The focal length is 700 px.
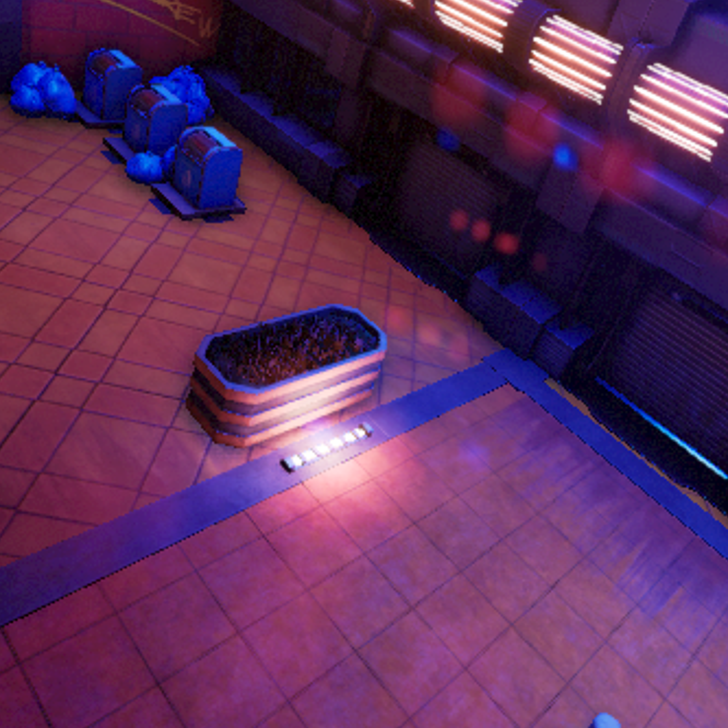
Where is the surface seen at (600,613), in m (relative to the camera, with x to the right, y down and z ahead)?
(2.47, 2.52, 7.30)

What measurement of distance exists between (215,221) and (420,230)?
11.5 ft

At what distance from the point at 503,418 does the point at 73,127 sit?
30.4ft

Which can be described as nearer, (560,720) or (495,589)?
(560,720)

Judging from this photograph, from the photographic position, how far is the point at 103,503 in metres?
7.03

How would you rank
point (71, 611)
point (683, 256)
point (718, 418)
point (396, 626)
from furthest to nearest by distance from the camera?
point (718, 418) → point (683, 256) → point (396, 626) → point (71, 611)

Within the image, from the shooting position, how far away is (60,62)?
44.5 ft

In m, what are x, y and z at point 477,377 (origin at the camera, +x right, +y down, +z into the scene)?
(1.67, 0.14, 9.93)

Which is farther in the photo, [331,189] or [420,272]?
[331,189]

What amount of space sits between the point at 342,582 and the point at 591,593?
2664mm

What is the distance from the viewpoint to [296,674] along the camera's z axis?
20.3 ft

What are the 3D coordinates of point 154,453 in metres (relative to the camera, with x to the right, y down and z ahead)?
(-2.04, 0.84, 7.61)

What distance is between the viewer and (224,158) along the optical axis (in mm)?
11092

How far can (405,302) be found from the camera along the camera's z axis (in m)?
11.0

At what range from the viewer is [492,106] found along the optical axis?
10147 millimetres

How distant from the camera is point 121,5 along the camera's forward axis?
531 inches

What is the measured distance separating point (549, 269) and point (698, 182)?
2684mm

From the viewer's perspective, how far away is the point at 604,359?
33.2 feet

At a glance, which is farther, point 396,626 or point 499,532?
point 499,532

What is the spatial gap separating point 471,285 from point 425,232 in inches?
69.0

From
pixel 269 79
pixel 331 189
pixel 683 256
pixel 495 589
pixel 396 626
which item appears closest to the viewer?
pixel 396 626

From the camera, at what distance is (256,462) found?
7.80m

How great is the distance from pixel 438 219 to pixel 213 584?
24.3ft
